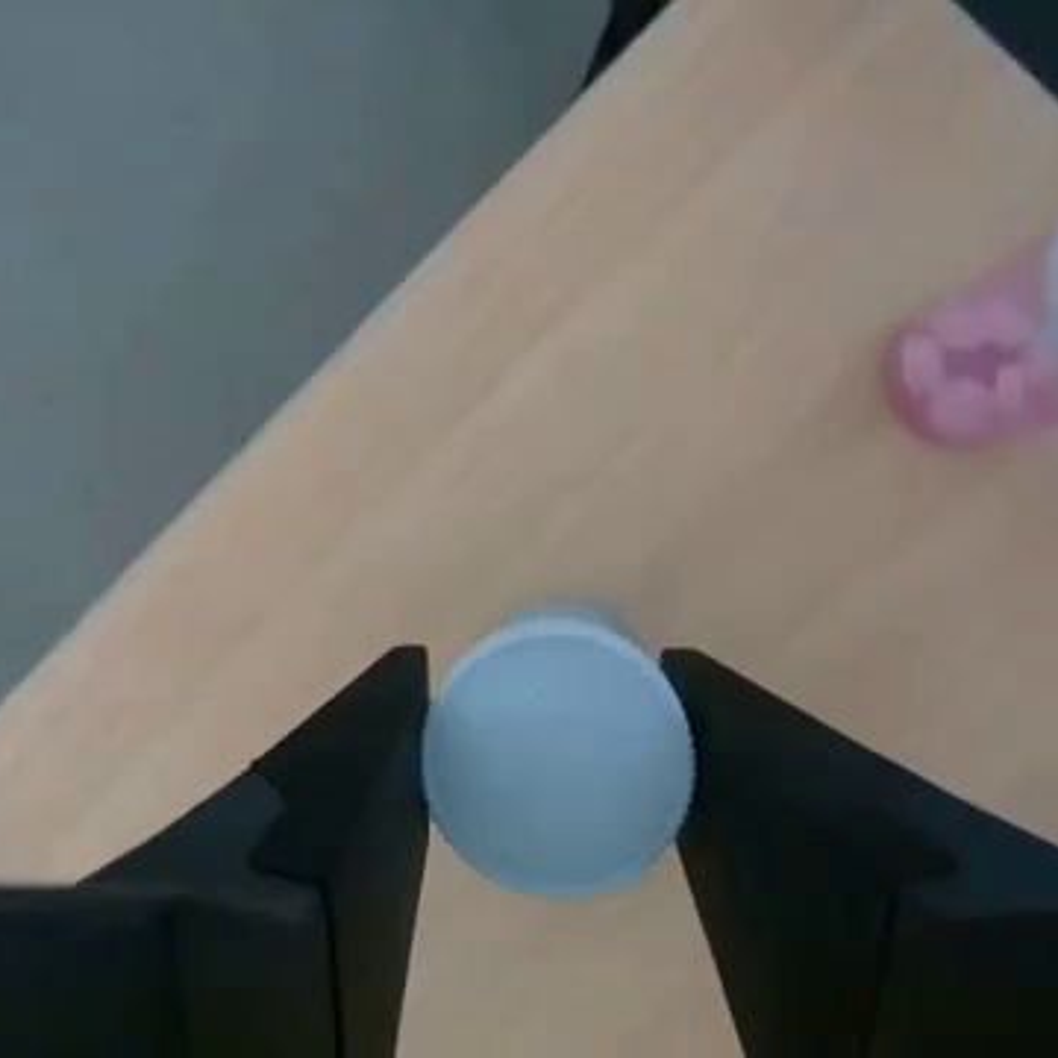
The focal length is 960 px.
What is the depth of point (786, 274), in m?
0.139
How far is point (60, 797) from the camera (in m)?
0.155
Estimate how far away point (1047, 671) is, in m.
0.137
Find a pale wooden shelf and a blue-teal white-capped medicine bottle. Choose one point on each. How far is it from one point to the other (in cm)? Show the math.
Pale wooden shelf: pixel (747, 530), depth ≈ 14.1 cm
Blue-teal white-capped medicine bottle: pixel (553, 753), depth ≈ 8.4 cm
Difference in the image plane ≈ 4.0 cm
Depth difference = 14.1 − 8.4 = 5.7 cm
Straight-line distance = √(difference in the image plane² + depth difference²) = √(4.0² + 5.7²) = 7.0 cm
